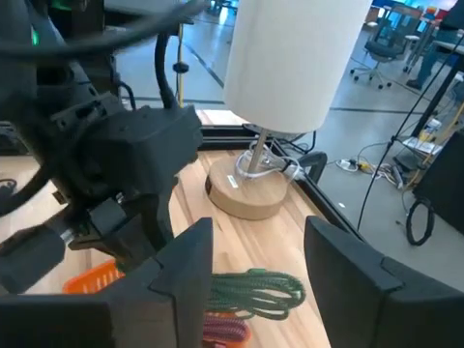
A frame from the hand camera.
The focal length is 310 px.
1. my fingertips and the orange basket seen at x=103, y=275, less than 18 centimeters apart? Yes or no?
no
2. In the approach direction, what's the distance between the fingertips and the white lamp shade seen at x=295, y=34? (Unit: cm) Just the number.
29
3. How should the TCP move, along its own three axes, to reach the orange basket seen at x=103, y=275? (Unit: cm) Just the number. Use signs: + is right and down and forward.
-15, 17, 19
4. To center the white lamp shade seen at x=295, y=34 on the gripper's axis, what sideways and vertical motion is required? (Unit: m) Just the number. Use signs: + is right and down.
0.06, -0.08
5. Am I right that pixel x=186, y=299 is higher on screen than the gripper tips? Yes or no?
no
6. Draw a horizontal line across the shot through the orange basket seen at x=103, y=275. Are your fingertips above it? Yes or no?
yes
